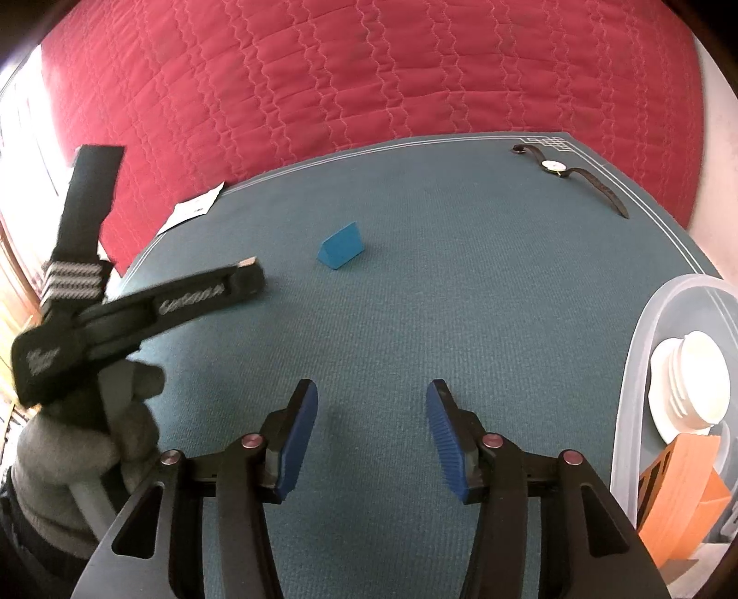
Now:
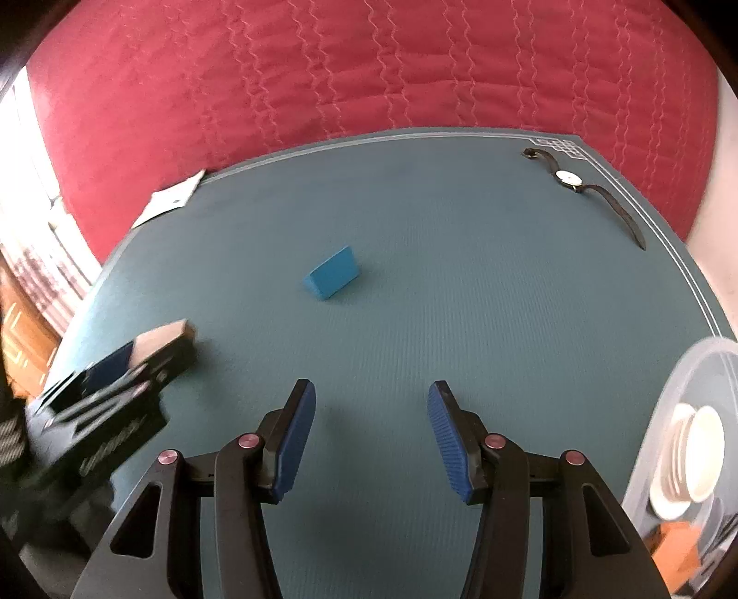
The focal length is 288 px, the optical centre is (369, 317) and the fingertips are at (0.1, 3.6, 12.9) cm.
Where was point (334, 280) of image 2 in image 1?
[343, 251]
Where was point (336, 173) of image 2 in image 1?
[345, 177]
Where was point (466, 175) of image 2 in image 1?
[460, 171]
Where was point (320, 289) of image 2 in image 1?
[331, 259]
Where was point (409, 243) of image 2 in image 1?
[409, 225]
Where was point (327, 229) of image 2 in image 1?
[337, 219]
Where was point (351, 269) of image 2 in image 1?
[357, 243]
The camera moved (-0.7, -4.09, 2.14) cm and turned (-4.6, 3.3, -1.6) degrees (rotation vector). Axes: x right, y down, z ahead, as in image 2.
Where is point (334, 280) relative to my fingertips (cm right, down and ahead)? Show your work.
Same point in image 1: (343, 251)
Lens distortion: small
Corrected for the turn = (343, 251) rotated by (4.6, -3.3, 1.6) degrees = (328, 225)
Disparity in y = 225 − 280 = -55 px
Pixels from centre = 225 − 317 = -92 px
Depth = (focal length × move down − pixels from centre × move ahead) / disparity = (288 × (-4.09) − (-92) × 2.14) / (-55) = (-1177.92 − (-196.88)) / (-55) = -981.04 / (-55) = 17.8 cm
Right of the camera = (x − centre x) × depth / focal length = (334 − 369) × 17.8 / 288 = -2.2 cm
Down from the camera = (y − centre y) × depth / focal length = (280 − 317) × 17.8 / 288 = -2.3 cm
Offset = (right, down, depth) − fingertips = (-2.2, -2.3, 17.8) − (0.1, 3.6, 12.9) = (-2.3, -5.9, 4.9) cm
Is that point where the fingertips would close? no
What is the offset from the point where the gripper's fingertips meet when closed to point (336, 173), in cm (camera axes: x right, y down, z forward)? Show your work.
Same point in image 1: (345, 177)
Lens distortion: small
Corrected for the turn = (345, 177) rotated by (4.6, -3.3, 1.6) degrees = (331, 145)
Disparity in y = 145 − 173 = -28 px
Pixels from centre = 145 − 317 = -172 px
Depth = (focal length × move down − pixels from centre × move ahead) / disparity = (288 × (-4.09) − (-172) × 2.14) / (-28) = (-1177.92 − (-368.08)) / (-28) = -809.84 / (-28) = 28.9 cm
Right of the camera ≈ -3.6 cm
Down from the camera ≈ -15.9 cm
Offset = (right, down, depth) − fingertips = (-3.6, -15.9, 28.9) − (0.1, 3.6, 12.9) = (-3.7, -19.5, 16.0) cm
Is that point where the fingertips would close? no
